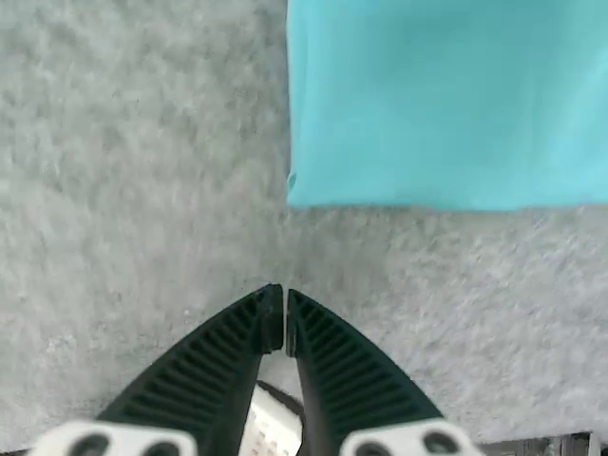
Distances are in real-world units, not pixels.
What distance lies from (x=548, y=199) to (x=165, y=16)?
0.178 m

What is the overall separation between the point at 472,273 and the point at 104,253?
19.5 cm

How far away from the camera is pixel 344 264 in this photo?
0.743 ft

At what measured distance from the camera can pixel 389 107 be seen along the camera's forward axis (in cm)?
16.9

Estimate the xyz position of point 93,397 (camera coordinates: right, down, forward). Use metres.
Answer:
(-0.141, 0.108, 0.275)

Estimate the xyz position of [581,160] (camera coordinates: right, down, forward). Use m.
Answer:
(0.106, -0.027, 0.170)

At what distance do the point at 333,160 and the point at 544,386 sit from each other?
19.7cm

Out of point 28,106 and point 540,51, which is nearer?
point 540,51

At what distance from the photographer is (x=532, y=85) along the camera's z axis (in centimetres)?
15.9

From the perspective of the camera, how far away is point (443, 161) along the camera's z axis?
0.585 ft

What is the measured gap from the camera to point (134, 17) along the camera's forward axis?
17.9 cm

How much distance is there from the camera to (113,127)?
0.653 feet

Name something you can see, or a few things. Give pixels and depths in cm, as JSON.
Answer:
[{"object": "teal shirt", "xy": [446, 95], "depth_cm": 16.6}]

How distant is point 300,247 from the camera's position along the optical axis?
223 millimetres

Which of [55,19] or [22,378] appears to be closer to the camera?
[55,19]

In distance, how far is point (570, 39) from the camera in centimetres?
15.0

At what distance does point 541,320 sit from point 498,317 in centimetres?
2.4

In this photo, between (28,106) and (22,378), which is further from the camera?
(22,378)
